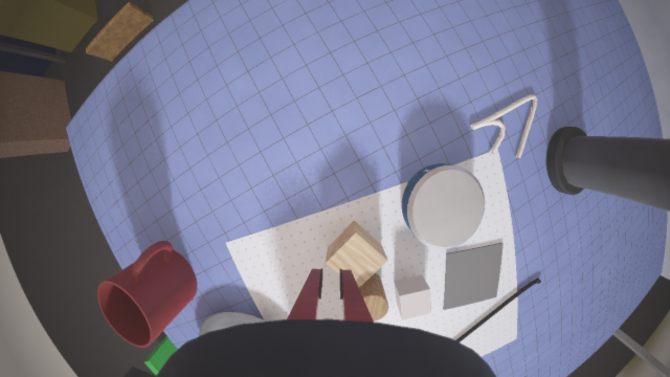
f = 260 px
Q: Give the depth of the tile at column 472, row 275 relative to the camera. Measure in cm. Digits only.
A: 28.2
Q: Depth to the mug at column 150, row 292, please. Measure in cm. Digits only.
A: 21.0
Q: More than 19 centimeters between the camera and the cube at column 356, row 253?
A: Yes
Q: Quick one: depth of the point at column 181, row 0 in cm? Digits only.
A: 108.4
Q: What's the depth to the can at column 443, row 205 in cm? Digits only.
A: 23.8
